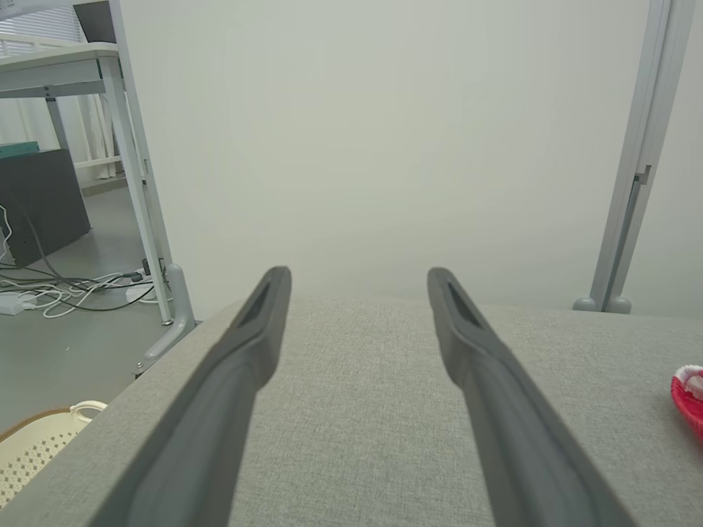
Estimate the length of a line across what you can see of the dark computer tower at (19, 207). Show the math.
True span ≈ 43.8 cm
Edge pixels: (5, 158), (34, 261)
Apparent span = √((34 − 5)² + (261 − 158)²) = 107 px
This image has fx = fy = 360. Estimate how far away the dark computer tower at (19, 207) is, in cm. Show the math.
Distance from the camera = focal length × true span / apparent span = 360 × 43.8 / 107 = 147.4 cm
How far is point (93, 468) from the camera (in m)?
0.260
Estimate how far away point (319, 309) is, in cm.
45.8
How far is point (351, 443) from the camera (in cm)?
26.1
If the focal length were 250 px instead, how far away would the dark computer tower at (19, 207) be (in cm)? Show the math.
Distance from the camera = focal length × true span / apparent span = 250 × 43.8 / 107 = 102.3 cm
